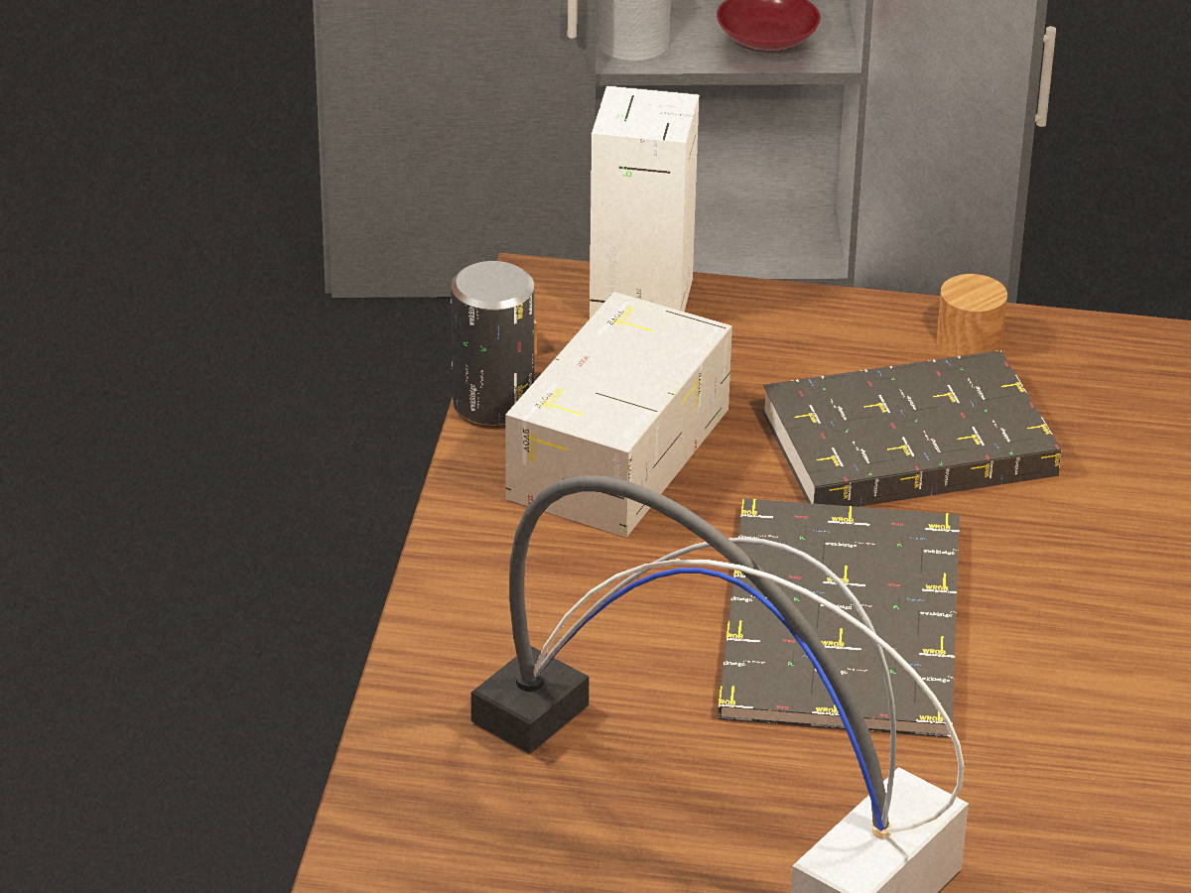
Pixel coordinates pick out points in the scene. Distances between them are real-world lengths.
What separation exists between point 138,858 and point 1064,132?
69.43 inches

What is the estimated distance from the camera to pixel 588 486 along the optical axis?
7.599 feet

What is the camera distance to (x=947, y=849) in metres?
2.335

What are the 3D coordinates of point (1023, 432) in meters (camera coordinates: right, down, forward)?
(0.341, -0.011, 2.734)

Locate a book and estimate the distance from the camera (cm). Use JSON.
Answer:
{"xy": [889, 587], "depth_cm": 259.6}

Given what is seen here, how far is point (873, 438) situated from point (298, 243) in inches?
67.77

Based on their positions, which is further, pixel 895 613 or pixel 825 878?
pixel 895 613

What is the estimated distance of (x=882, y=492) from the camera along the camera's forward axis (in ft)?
8.840

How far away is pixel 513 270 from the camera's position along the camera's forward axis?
2738mm

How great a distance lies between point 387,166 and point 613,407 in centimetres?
150.8

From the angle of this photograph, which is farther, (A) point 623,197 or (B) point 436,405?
(B) point 436,405

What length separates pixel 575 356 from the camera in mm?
2709

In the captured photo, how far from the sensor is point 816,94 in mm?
4268

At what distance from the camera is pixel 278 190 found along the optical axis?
14.501 ft

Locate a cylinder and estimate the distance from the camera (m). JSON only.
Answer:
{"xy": [971, 315], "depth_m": 2.828}

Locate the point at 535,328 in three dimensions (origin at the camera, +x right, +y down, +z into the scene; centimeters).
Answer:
(-5.0, -9.7, 283.9)

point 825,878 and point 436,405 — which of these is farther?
point 436,405

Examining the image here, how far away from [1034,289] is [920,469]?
5.275ft

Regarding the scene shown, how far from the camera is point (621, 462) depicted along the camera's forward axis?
2620mm
